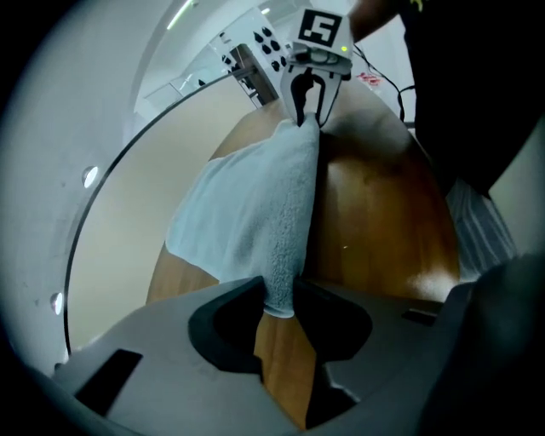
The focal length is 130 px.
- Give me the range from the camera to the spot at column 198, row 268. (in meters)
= 0.195
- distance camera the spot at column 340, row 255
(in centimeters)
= 10.9
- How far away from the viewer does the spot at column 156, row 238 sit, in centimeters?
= 31.2
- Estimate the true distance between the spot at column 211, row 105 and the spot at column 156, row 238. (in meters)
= 0.607
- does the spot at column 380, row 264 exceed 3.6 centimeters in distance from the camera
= yes
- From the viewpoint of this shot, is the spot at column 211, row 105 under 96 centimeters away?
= yes
